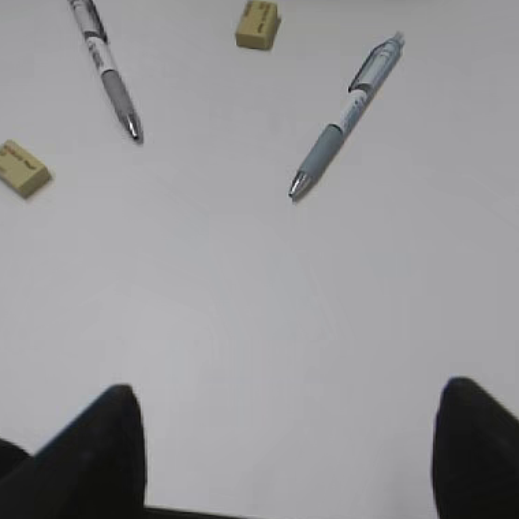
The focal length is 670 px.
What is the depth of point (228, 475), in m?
0.32
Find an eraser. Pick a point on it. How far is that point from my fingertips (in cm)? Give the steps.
Where the fingertips would meet: pixel (292, 433), depth: about 12.1 cm
Eraser: pixel (12, 164), depth: about 38.8 cm
Forward = object depth - fingertip depth = 38.8 - 12.1 = 26.7 cm
Right of the fingertips: about -16.3 cm
Down from the fingertips: about -9.9 cm
Distance = sqrt(forward^2 + right^2 + down^2) = sqrt(26.7^2 + (-16.3)^2 + (-9.9)^2) = 32.8 cm
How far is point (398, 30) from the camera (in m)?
0.45
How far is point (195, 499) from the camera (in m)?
0.31
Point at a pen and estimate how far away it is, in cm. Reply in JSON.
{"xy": [383, 58], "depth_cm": 42.6}
